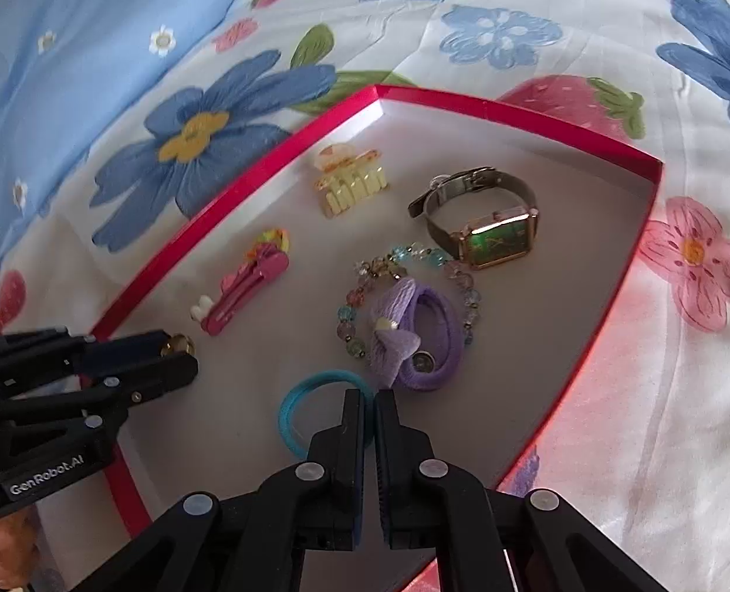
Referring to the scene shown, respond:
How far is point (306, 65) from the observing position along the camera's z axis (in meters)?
0.299

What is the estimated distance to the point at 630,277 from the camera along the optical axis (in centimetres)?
13.0

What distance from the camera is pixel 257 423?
0.143 m

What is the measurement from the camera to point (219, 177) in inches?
9.78

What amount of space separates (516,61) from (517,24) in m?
0.058

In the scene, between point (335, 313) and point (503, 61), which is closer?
point (335, 313)

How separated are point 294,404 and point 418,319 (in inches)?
2.43

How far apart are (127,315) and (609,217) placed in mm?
283

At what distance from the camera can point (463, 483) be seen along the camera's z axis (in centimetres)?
7.1

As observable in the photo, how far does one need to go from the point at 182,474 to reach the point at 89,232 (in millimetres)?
259

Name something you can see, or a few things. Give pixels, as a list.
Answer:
- blue hair tie (297,415)

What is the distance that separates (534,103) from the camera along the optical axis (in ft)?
0.682

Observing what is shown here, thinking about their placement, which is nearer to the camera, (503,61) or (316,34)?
(503,61)

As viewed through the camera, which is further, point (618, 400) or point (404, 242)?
point (404, 242)

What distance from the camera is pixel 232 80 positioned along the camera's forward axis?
0.330 m

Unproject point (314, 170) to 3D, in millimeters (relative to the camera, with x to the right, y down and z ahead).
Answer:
(-32, -81, 221)

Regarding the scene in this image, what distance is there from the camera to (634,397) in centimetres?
10.6

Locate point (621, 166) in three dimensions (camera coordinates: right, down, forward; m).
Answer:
(0.138, -0.071, 0.148)
